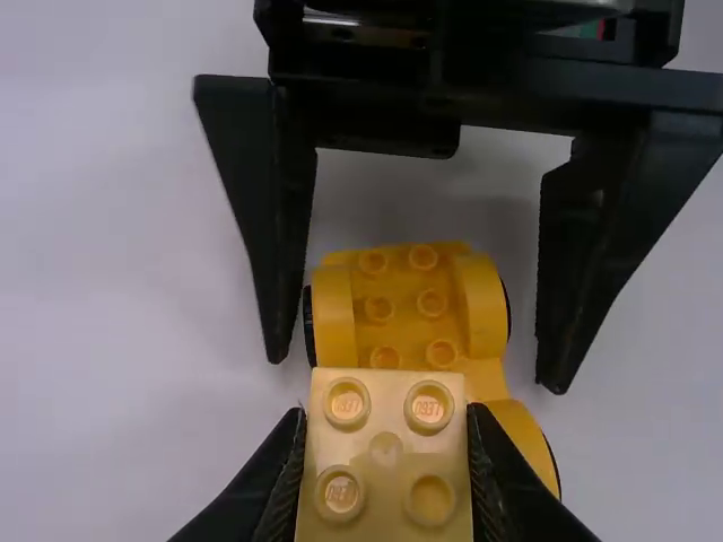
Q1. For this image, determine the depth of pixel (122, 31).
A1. 230 mm

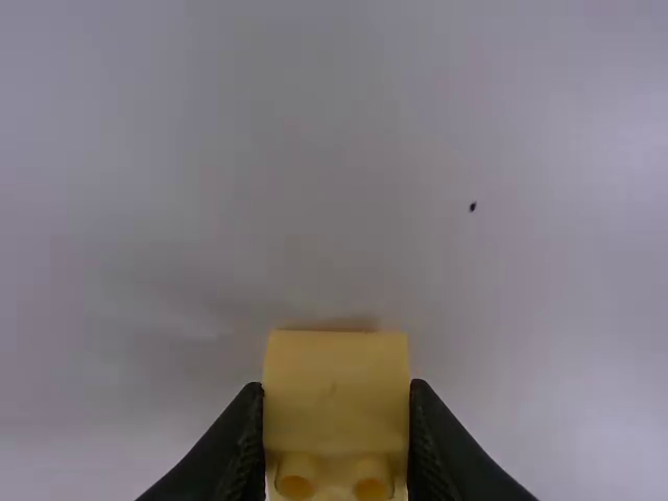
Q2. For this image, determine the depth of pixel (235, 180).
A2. 85 mm

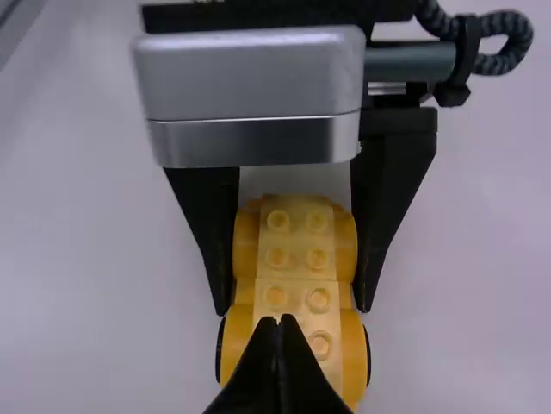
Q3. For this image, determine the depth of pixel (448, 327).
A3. 166 mm

